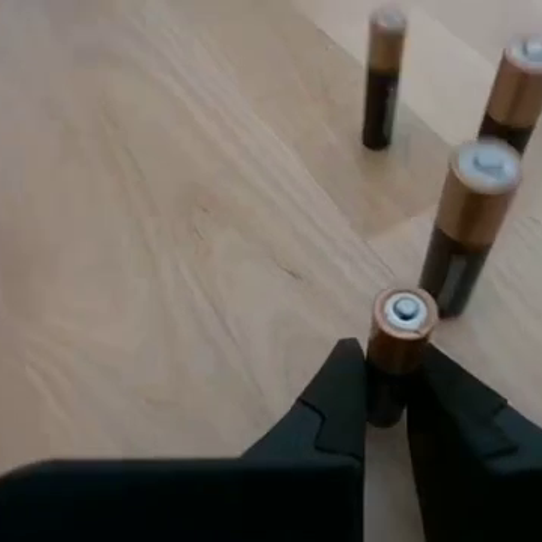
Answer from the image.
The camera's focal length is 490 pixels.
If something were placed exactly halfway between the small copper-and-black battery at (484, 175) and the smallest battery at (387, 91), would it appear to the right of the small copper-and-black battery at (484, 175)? no
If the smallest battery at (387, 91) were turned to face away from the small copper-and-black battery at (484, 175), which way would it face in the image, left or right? left
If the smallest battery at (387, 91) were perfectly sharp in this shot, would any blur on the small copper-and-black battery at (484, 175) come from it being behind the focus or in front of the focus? in front of the focus
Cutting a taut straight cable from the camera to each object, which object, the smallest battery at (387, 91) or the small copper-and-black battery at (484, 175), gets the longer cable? the smallest battery
